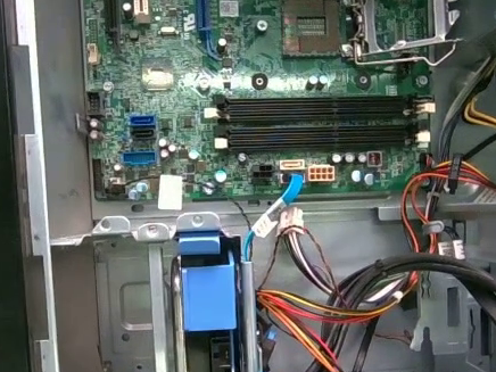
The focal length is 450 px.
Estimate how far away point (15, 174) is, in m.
0.161
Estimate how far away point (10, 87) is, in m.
0.161
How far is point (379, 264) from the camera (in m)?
0.289
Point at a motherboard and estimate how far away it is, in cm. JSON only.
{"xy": [226, 83], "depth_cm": 31.8}
